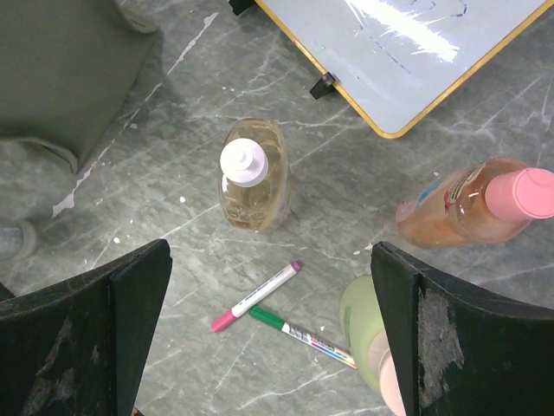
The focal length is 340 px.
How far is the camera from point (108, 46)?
364 mm

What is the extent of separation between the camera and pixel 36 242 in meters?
0.416

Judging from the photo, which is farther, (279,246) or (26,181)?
(26,181)

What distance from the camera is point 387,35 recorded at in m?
0.344

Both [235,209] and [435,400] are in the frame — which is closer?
[435,400]

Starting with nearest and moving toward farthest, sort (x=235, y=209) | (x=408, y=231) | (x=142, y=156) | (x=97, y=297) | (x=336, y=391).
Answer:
(x=97, y=297) → (x=235, y=209) → (x=408, y=231) → (x=336, y=391) → (x=142, y=156)

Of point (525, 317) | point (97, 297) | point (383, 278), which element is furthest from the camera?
point (383, 278)

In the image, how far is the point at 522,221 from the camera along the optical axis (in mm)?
206

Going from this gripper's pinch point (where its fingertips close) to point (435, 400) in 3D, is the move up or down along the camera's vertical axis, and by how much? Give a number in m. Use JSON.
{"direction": "down", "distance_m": 0.036}

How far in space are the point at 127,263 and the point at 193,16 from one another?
0.416 m

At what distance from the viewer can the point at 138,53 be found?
1.345 feet

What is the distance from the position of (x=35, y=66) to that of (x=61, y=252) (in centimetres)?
22.2

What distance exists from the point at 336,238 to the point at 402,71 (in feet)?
0.631

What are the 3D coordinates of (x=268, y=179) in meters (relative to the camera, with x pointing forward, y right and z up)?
(0.247, -0.011, 0.019)

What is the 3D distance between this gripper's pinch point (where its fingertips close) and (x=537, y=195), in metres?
0.153

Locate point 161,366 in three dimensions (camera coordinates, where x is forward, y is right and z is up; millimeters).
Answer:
(397, -143, -189)

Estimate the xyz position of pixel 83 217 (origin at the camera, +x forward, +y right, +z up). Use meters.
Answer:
(0.417, -0.247, -0.014)

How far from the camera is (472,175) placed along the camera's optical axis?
0.231m

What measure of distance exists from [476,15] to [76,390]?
0.384 meters

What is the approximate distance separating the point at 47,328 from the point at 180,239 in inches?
13.73

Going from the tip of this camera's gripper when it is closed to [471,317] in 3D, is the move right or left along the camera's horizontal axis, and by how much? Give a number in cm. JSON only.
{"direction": "right", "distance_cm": 4.5}

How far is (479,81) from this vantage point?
0.398 metres

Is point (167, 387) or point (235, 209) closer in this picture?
point (235, 209)

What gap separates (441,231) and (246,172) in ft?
0.522

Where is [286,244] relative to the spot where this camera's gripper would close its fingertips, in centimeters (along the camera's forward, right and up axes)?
(24.9, 0.7, -2.9)

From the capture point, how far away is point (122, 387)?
0.330 ft

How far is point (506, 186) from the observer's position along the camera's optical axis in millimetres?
198
